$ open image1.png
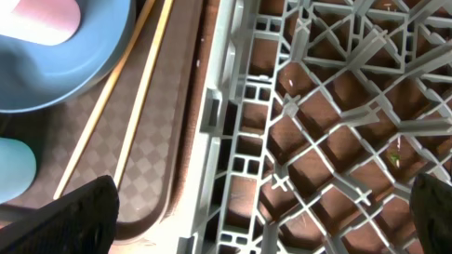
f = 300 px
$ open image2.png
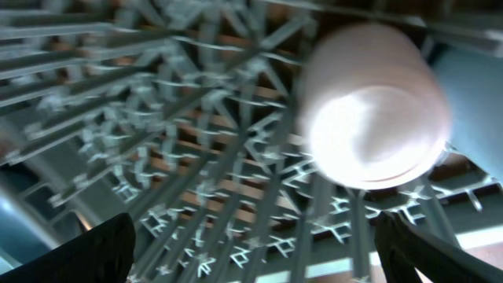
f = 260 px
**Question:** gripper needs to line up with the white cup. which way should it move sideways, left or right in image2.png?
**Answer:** Right

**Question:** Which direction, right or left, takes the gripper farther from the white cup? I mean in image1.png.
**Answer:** Right

